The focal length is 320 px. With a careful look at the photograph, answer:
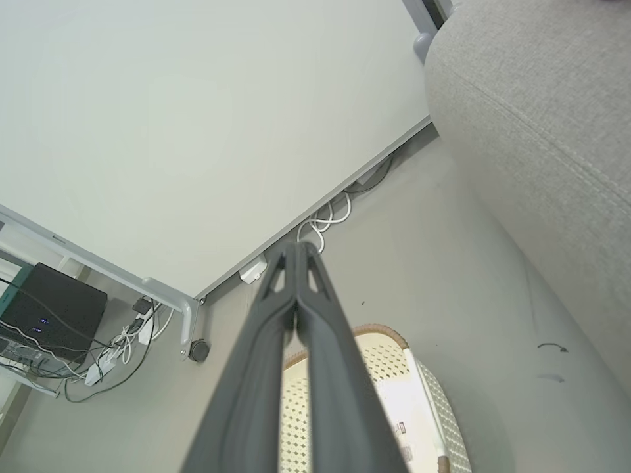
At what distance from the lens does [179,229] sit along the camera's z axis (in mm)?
853

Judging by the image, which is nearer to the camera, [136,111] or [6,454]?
[136,111]

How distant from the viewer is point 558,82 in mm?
221

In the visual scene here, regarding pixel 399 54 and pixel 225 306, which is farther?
pixel 225 306

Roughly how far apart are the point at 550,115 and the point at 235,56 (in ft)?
1.86

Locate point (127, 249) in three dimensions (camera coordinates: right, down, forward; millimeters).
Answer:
(-529, 38, 871)

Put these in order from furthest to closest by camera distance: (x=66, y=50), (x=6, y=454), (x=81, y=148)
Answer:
(x=6, y=454) > (x=81, y=148) > (x=66, y=50)

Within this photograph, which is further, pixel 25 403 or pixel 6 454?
pixel 25 403

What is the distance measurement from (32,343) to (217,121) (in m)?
1.60

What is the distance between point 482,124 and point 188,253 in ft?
2.69

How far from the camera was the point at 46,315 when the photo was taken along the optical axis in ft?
5.17

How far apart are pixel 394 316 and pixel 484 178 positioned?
0.35 meters

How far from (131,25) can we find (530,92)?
64.0cm

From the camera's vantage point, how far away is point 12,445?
5.814 feet

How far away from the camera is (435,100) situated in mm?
396

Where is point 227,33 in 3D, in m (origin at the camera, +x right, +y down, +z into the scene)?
(-0.165, -0.379, 0.580)

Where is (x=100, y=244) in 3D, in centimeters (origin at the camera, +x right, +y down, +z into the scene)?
(-59.1, 2.3, 84.5)

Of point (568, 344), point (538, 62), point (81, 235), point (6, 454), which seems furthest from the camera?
point (6, 454)

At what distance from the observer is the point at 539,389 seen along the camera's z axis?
41.8 centimetres

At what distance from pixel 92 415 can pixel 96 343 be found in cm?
51.9

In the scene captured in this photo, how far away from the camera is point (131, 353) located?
129.6 centimetres

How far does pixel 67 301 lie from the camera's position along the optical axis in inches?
68.33

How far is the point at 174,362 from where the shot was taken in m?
1.05
